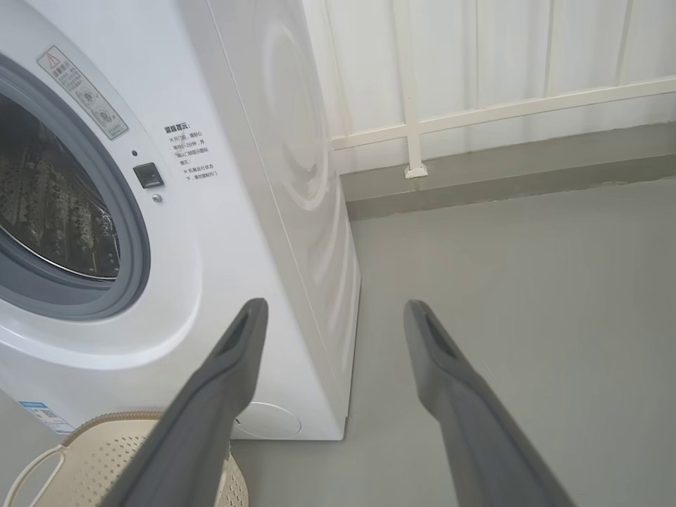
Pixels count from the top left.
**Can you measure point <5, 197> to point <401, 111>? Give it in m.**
Roughly 1.064m in a straight line.

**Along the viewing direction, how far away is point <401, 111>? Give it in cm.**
119.0cm.

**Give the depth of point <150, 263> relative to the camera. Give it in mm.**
Somewhere near 392mm.

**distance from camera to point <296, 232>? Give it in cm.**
The depth is 42.9cm.

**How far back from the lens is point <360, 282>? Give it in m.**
It's about 0.905m away.

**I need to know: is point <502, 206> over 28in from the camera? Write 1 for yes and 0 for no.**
1

